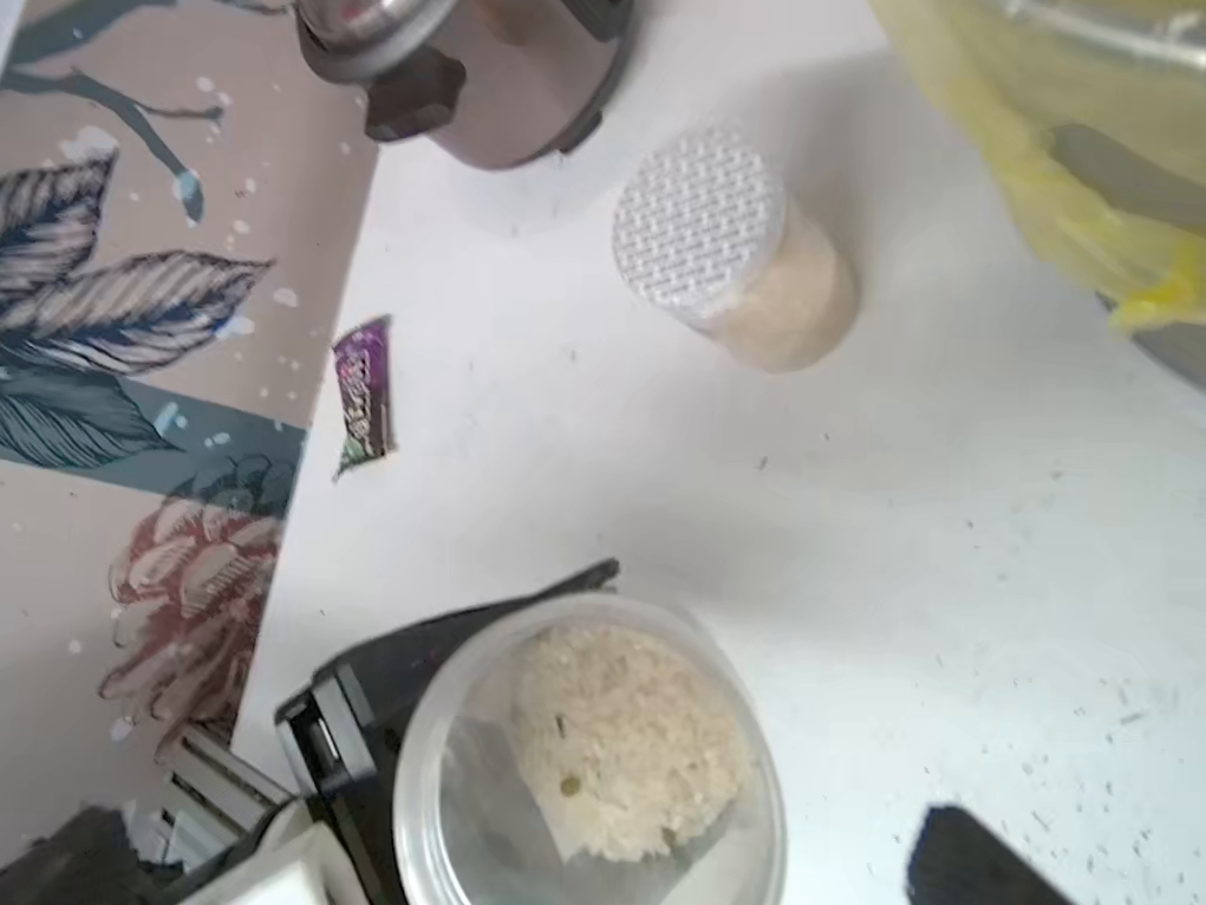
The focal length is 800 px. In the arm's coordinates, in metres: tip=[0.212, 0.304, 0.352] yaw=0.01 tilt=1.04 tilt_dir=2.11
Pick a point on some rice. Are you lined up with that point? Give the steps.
Rice: pixel (618, 736)
Spot straight below the gripper: (1043, 773)
Gap right in the image ≈ -0.053 m
Gap up in the image ≈ 0.012 m
Image right, in the arm's axes = (cos(yaw), sin(yaw)) = (cos(0.01), sin(0.01)) = (1.000, 0.010)
Image up, in the arm's axes = (-sin(yaw), cos(yaw)) = (-0.010, 1.000)
Move = gap right × image right + gap up × image up = -0.053 × (1.000, 0.010) + 0.012 × (-0.010, 1.000) = (-0.053, 0.011) m
Target = tip + move = (0.212, 0.304) + (-0.053, 0.011) = (0.159, 0.315) m
Length of the move = √((-0.053)² + 0.011²) = 0.054 m
Lined up (within 0.02 m)? 0.054 ≥ 0.02, so no
